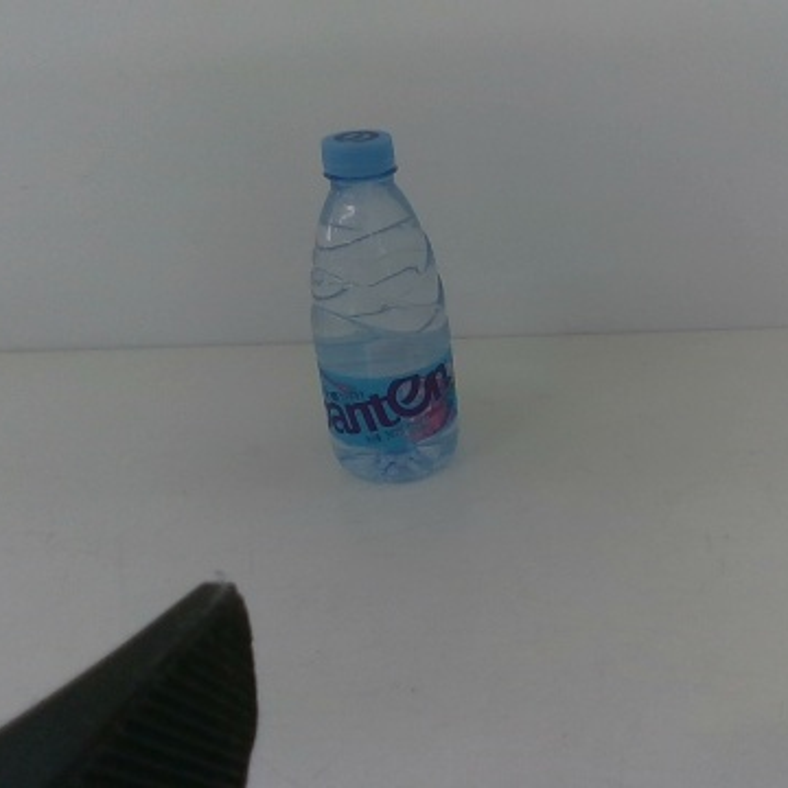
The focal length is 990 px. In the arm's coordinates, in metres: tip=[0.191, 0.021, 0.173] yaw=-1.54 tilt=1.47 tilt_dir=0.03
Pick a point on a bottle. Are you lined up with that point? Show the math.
Bottle: at (381, 335)
Spot straight below the gripper: below the image
Gap right in the image: about -0.065 m
Gap up in the image: about 0.331 m
Image right, in the arm's axes = (cos(yaw), sin(yaw)) = (cos(-1.54), sin(-1.54)) = (0.031, -1.000)
Image up, in the arm's axes = (-sin(yaw), cos(yaw)) = (1.000, 0.031)
Move = gap right * image right + gap up * image up = -0.065 * (0.031, -1.000) + 0.331 * (1.000, 0.031) = (0.329, 0.075) m
Target = tip + move = (0.191, 0.021) + (0.329, 0.075) = (0.520, 0.096) m
Length of the move = sqrt(0.329^2 + 0.075^2) = 0.337 m
Lined up (within 0.02 m)? 0.337 >= 0.02, so no
